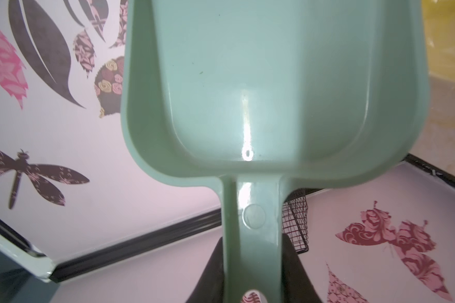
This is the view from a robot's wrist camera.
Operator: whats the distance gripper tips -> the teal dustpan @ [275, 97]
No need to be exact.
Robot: 8 cm
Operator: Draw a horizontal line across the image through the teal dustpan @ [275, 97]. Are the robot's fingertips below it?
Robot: yes
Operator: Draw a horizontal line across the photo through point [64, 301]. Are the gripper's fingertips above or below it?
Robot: above
